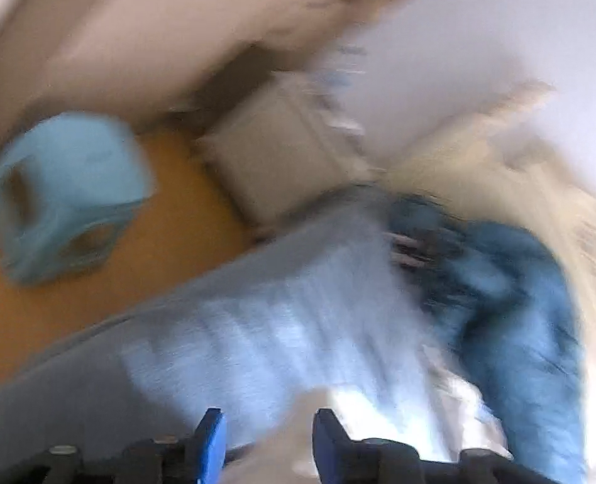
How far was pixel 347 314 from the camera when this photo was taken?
87.0cm

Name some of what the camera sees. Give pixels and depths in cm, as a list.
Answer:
- crumpled dark blue garment (512, 296): 143.6 cm
- light blue plastic stool (64, 194): 81.2 cm
- grey-blue bed cover (240, 334): 56.2 cm

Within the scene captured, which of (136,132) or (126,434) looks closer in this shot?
(126,434)

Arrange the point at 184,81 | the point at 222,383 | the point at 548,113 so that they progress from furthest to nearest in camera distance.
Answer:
the point at 548,113 → the point at 184,81 → the point at 222,383

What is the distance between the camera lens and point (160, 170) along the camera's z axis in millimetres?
1512

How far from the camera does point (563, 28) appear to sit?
1.47 metres

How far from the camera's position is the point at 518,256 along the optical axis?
5.098 feet

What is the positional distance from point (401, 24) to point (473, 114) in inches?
17.49

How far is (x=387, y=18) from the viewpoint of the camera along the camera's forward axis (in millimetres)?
1684

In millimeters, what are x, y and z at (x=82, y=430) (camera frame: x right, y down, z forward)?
(-171, 145, 320)

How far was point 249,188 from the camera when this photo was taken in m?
1.74

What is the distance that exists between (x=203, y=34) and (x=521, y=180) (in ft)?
4.11

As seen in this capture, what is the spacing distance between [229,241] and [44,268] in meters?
0.79

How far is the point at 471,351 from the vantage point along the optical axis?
1.39 meters

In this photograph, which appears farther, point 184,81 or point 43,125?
point 184,81

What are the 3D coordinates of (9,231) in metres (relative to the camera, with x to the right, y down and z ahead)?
(-0.604, -0.042, 0.854)

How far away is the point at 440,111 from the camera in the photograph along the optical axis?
1.71 m

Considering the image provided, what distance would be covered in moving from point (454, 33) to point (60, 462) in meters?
1.89
